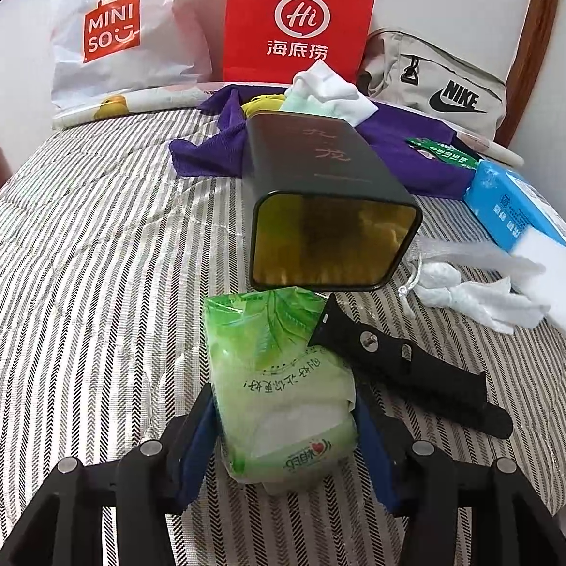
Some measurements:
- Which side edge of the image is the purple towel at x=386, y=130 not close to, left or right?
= left
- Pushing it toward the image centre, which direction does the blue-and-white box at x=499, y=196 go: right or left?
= left
